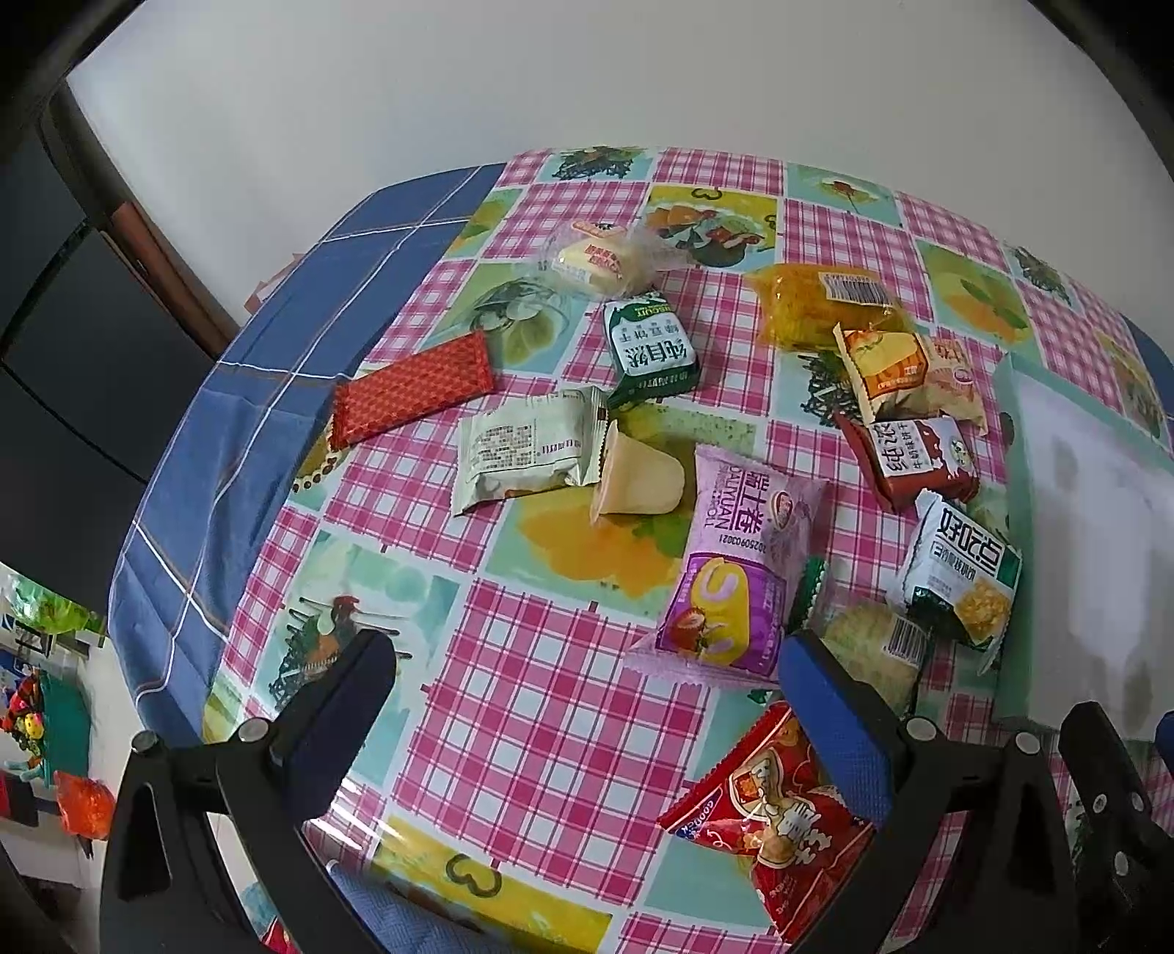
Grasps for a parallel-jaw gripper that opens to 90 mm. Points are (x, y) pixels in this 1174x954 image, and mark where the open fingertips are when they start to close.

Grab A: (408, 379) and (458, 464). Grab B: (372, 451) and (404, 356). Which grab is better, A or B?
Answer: B

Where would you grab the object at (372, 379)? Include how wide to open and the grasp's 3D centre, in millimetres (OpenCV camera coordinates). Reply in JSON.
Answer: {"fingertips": [[400, 355], [441, 428]], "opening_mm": 90, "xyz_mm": [-111, -78, 279]}

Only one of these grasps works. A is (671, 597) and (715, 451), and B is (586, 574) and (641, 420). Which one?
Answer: B

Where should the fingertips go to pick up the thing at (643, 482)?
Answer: [[620, 423], [645, 553]]

